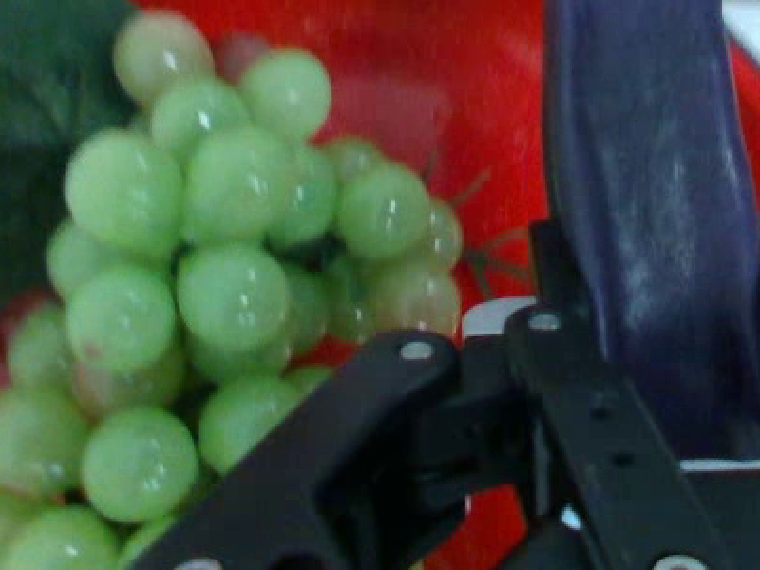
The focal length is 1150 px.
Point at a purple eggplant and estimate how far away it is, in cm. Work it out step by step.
Location: (643, 132)
Edges: (548, 85), (728, 68)
Apparent span = sqrt((728 - 548)^2 + (85 - 68)^2) = 181 px
Physical span: about 2.7 cm
Depth = focal length * physical span / apparent span = 1150 * 2.7 / 181 = 17.2 cm
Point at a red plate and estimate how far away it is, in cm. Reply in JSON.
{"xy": [413, 0], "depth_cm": 28.4}
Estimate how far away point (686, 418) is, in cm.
16.2
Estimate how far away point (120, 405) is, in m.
0.212
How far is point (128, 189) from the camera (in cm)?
20.1
